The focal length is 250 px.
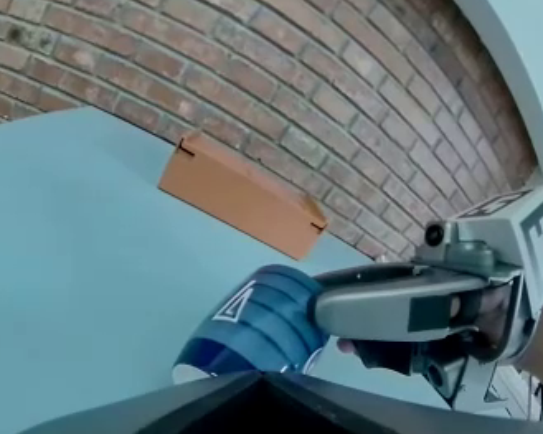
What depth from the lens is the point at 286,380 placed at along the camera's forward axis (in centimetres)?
9.2

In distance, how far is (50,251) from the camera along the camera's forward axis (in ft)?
0.474

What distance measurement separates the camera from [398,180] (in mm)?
651

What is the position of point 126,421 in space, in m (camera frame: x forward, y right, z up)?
(0.050, -0.042, -0.058)

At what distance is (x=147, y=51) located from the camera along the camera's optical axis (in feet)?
1.416

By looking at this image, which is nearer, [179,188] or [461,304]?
[461,304]

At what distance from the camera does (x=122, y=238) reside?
206 mm

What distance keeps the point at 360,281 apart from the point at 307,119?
0.460 metres

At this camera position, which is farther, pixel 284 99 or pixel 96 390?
pixel 284 99

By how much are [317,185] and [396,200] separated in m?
0.248

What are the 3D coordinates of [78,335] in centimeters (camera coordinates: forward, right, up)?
(11.3, -11.6, -6.8)

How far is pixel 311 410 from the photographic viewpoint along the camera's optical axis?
0.067 meters

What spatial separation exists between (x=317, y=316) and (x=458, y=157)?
2.521 ft

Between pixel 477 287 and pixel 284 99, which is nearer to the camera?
pixel 477 287

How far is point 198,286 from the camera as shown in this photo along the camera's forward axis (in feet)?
0.708

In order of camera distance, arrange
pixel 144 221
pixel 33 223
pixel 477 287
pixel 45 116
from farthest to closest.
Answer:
pixel 45 116, pixel 144 221, pixel 33 223, pixel 477 287

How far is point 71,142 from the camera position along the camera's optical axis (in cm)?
28.7

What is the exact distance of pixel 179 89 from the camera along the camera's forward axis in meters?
0.478

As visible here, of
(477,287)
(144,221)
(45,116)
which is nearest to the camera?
(477,287)

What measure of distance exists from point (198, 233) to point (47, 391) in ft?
0.739

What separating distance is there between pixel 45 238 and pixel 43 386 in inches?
4.65

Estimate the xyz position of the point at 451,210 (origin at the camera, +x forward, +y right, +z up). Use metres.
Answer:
(0.724, 0.581, 0.036)

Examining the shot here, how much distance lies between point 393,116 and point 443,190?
0.295 m
